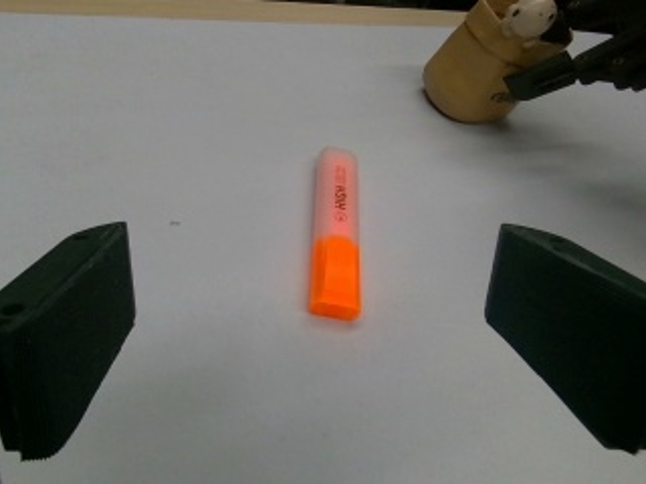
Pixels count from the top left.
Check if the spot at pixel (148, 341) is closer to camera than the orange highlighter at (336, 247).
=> Yes
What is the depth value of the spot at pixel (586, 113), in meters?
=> 0.442 meters
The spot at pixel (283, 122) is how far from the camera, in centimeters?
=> 30.9 centimeters
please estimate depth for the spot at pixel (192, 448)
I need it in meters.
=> 0.159 meters
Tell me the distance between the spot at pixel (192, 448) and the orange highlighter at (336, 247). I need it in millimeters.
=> 113 millimeters
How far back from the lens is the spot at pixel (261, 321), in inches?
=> 7.9 inches
